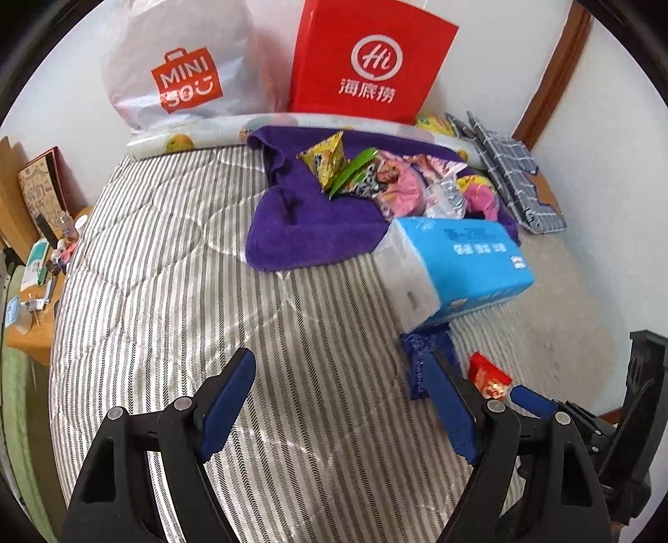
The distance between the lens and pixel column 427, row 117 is 44 cm.
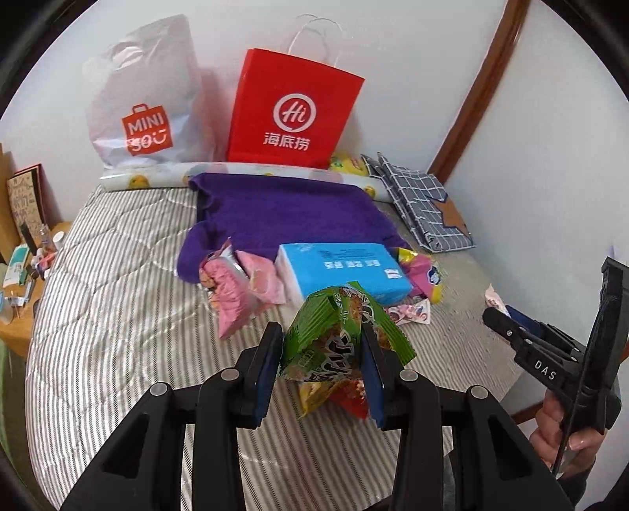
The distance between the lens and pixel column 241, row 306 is 22 cm.
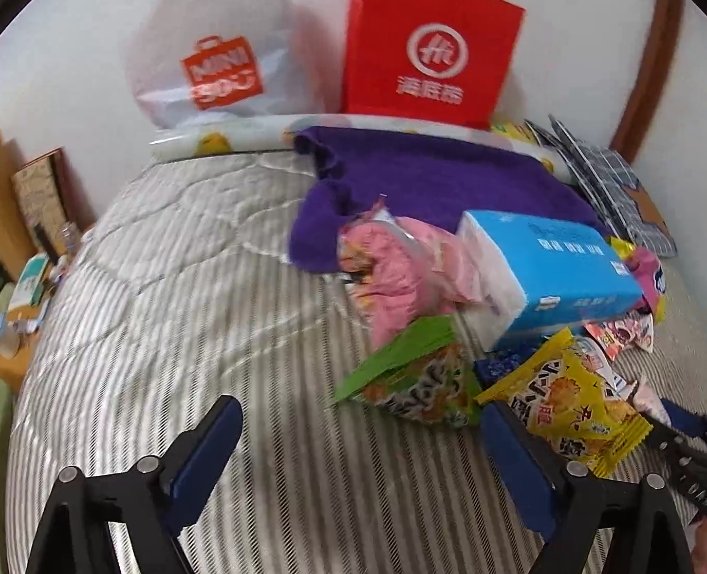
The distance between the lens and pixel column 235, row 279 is 22 cm.
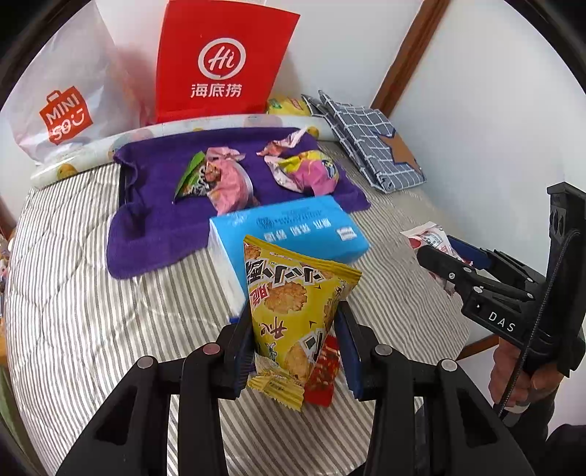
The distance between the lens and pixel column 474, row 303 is 11 cm.
